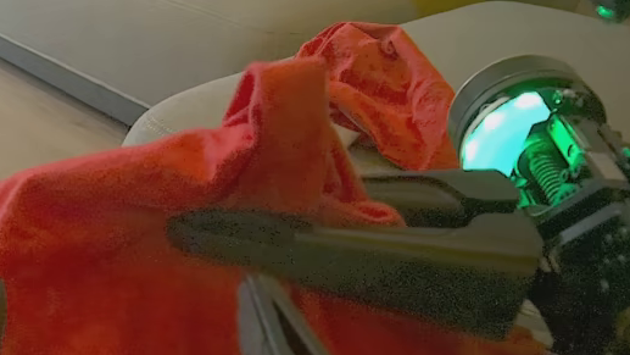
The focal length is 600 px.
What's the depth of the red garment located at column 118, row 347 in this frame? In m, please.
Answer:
0.152
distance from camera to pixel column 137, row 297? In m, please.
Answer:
0.155
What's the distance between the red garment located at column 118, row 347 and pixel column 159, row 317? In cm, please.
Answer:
1.4
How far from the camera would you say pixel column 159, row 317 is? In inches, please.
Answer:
6.1
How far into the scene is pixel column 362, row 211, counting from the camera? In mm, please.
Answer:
169
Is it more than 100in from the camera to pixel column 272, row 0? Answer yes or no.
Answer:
no
